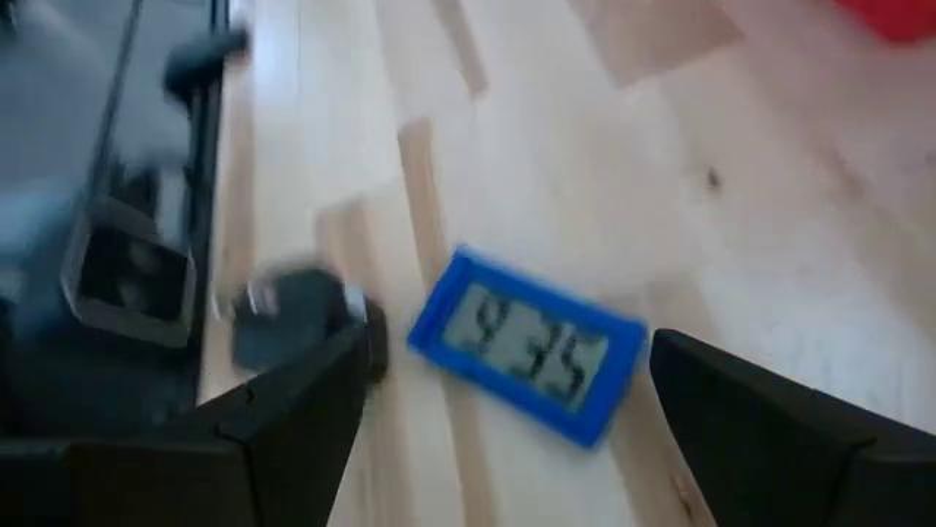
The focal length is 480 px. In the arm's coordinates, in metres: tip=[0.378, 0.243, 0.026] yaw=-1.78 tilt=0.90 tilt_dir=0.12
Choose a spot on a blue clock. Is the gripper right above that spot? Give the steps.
Blue clock: at (547, 350)
Where the gripper would land: (542, 373)
Gap right in the image ≈ 0.002 m
Gap up in the image ≈ 0.006 m
Image right, in the arm's axes = (cos(yaw), sin(yaw)) = (cos(-1.78), sin(-1.78)) = (-0.208, -0.978)
Image up, in the arm's axes = (-sin(yaw), cos(yaw)) = (0.978, -0.208)
Move = gap right * image right + gap up * image up = 0.002 * (-0.208, -0.978) + 0.006 * (0.978, -0.208) = (0.005, -0.003) m
New position = tip + move = (0.378, 0.243) + (0.005, -0.003) = (0.383, 0.240) m
Length of the move = sqrt(0.005^2 + (-0.003)^2) = 0.006 m
Lined up (within 0.02 m)? 0.006 < 0.02, so yes
